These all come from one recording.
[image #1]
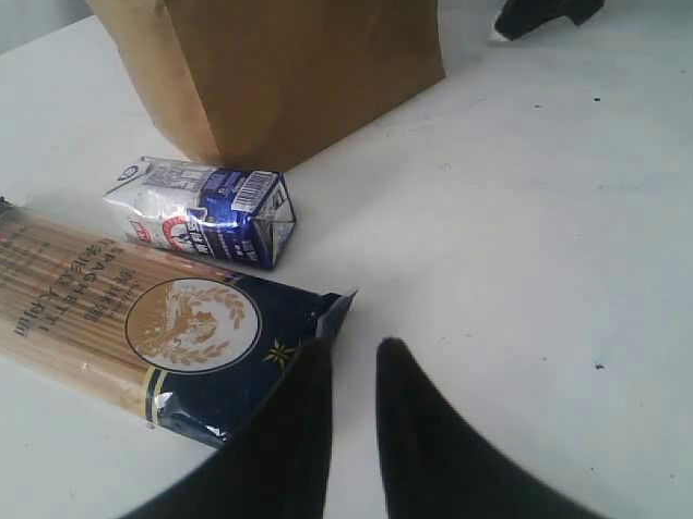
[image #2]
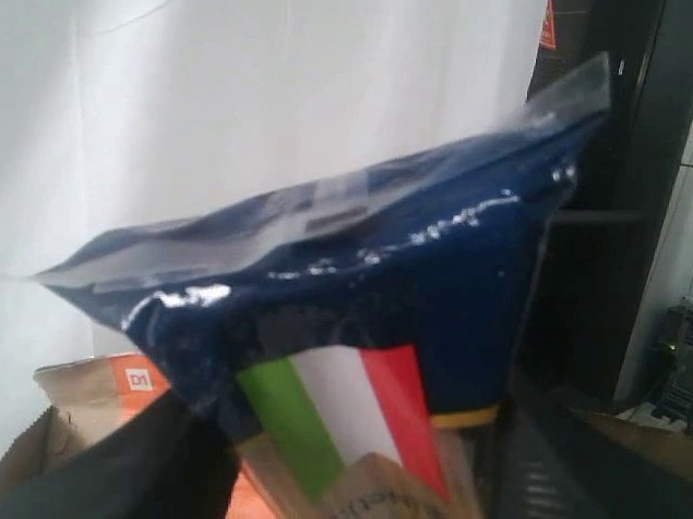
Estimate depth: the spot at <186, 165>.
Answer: 53.8 centimetres
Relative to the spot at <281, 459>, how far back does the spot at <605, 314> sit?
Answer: 203.2 centimetres
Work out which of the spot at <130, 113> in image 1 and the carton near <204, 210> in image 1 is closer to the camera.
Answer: The carton near <204, 210> in image 1
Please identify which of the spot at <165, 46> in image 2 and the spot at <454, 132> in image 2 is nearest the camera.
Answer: The spot at <165, 46> in image 2
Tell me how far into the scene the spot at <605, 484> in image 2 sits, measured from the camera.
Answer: 6.7 centimetres
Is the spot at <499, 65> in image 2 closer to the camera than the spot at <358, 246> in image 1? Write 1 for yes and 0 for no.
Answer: 0
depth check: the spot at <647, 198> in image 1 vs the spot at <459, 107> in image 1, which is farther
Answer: The spot at <459, 107> in image 1
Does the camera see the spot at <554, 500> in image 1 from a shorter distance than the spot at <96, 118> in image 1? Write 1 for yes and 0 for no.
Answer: 1
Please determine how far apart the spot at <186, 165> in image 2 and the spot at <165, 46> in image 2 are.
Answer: 11.3 centimetres
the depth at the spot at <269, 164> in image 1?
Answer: 36.9 centimetres
